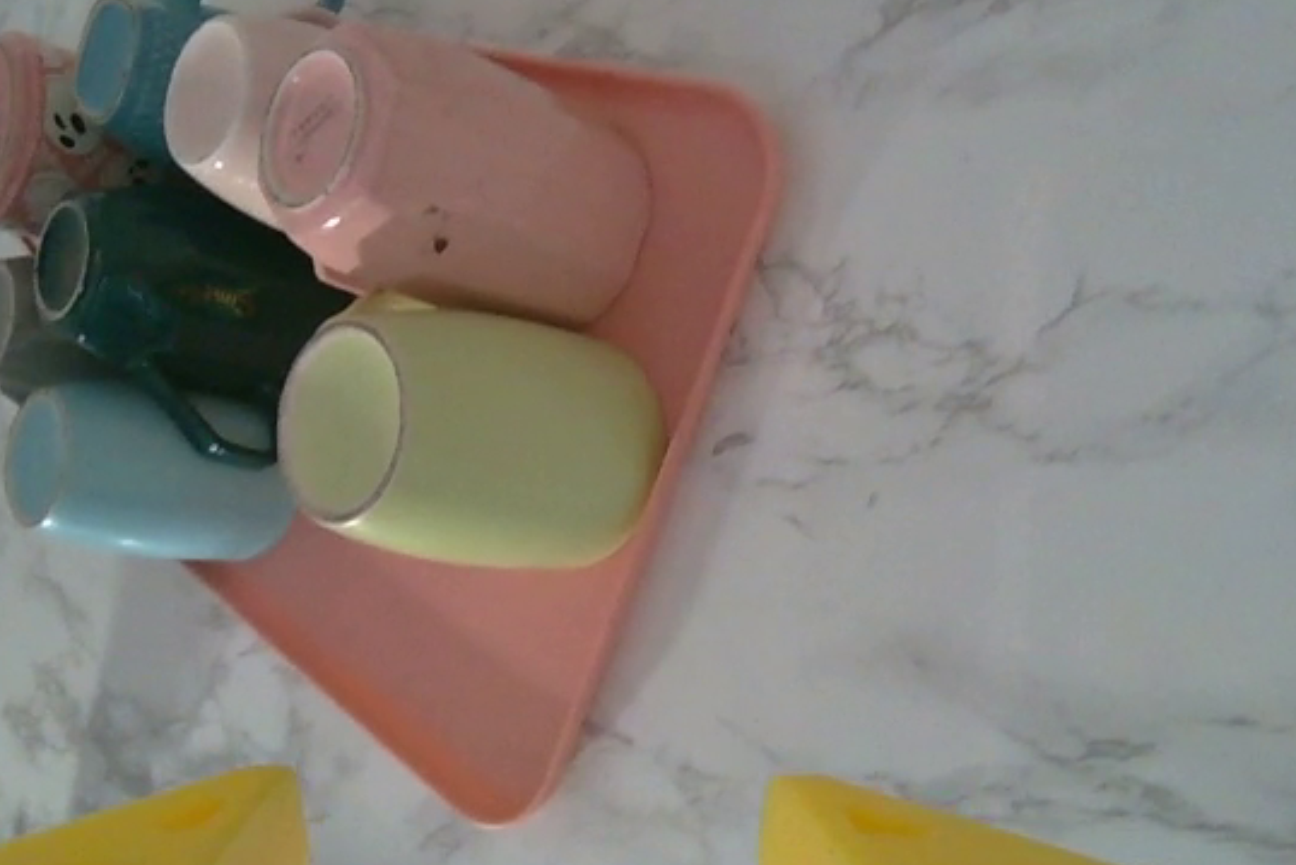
- Estimate the width of the pink mug at <427, 172>: is it below 1 in? Format: JSON
- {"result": false}
- Horizontally in the photo, is the path from the light blue mug at <102, 473> to the pink mug at <427, 172> to the right or to the left? Format: JSON
- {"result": "right"}
- Considering only the image's vertical axis, to reach the pink tray at <466, 666>, which way does the green mug at <193, 297> need to move? Format: JSON
- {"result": "down"}
- To place the green mug at <193, 297> at the pink tray at <466, 666>, which direction across the image would it travel, left or right? Format: JSON
- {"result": "right"}
